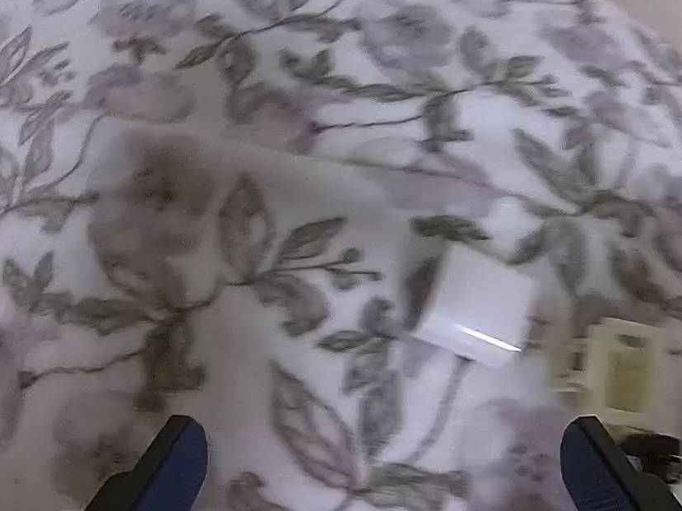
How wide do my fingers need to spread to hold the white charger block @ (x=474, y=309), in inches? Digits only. 1.7
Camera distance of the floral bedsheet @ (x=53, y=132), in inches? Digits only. 8.4
